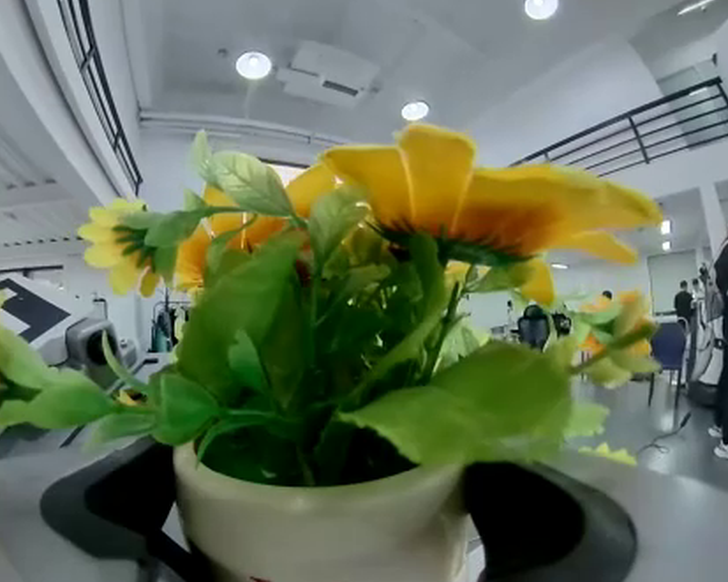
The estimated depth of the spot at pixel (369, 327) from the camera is 96 millimetres.
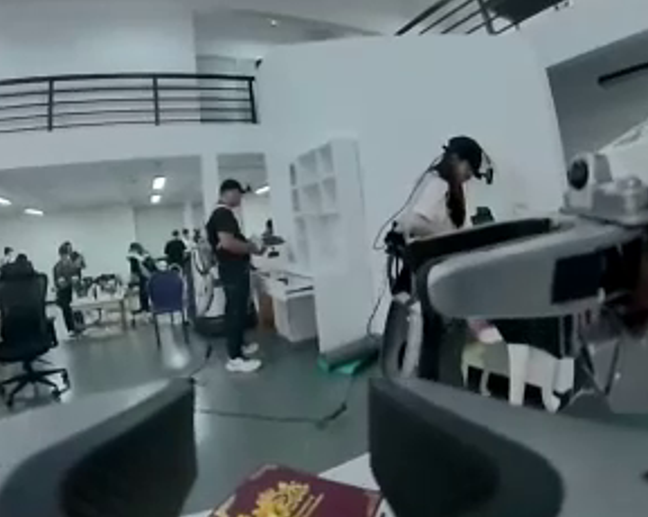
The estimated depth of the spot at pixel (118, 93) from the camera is 3850 millimetres.
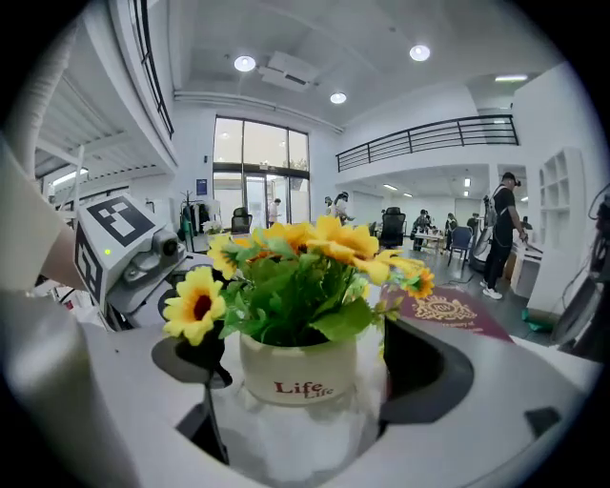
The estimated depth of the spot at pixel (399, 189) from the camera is 4940 millimetres.
